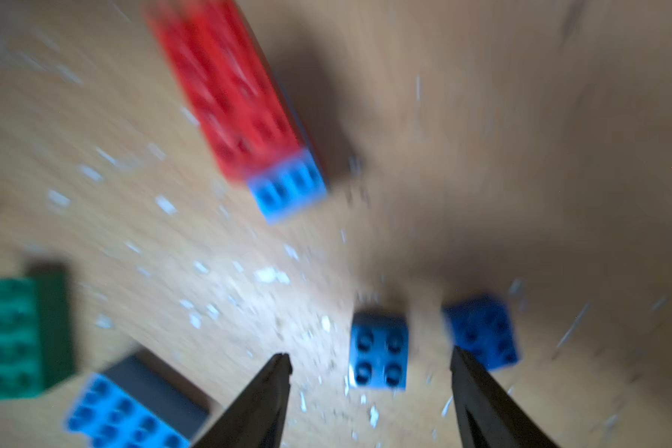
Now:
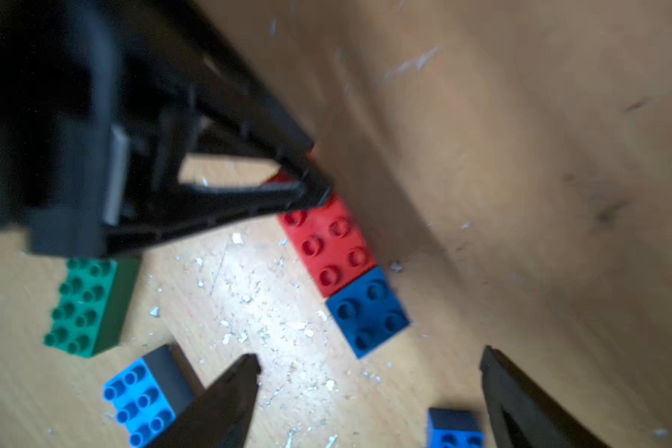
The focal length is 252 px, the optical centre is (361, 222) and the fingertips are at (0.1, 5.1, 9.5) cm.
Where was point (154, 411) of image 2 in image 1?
[132, 423]
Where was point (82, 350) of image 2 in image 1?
[27, 389]
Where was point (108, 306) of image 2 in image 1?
[43, 333]
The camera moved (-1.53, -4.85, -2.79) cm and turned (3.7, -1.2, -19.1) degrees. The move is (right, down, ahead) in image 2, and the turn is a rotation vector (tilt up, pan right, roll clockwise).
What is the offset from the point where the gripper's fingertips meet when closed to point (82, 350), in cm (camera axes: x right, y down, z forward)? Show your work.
In image 1: (27, 389)
Lens distortion: small
Corrected for the turn = (27, 389) rotated by (-3.7, 1.2, 19.1) degrees = (-7, 287)
Shift in x = -7 - 82 = -89 px
Pixels from centre = -7 - 361 = -368 px
Depth = (focal length × move right - pixels from centre × move ahead) / shift = (252 × (-1.53) - (-368) × (-2.79)) / (-89) = (-385.56 - 1026.72) / (-89) = -1412.28 / (-89) = 15.9 cm
Right of the camera ≈ -17.7 cm
Down from the camera ≈ 7.6 cm
Offset = (right, down, depth) - fingertips = (-17.7, 7.6, 15.9) - (0.1, 5.1, 9.5) = (-17.8, 2.5, 6.4) cm
If I closed now, would that point be between the fingertips? no
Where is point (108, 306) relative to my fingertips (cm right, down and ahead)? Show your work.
In image 1: (43, 333)
Lens distortion: small
Corrected for the turn = (43, 333) rotated by (-3.7, 1.2, 19.1) degrees = (30, 240)
Shift in x = 30 - 108 = -78 px
Pixels from centre = 30 - 361 = -331 px
Depth = (focal length × move right - pixels from centre × move ahead) / shift = (252 × (-1.53) - (-331) × (-2.79)) / (-78) = (-385.56 - 923.49) / (-78) = -1309.05 / (-78) = 16.8 cm
Right of the camera ≈ -17.0 cm
Down from the camera ≈ 5.2 cm
Offset = (right, down, depth) - fingertips = (-17.0, 5.2, 16.8) - (0.1, 5.1, 9.5) = (-17.1, 0.1, 7.3) cm
If I closed now, would that point be between the fingertips? no
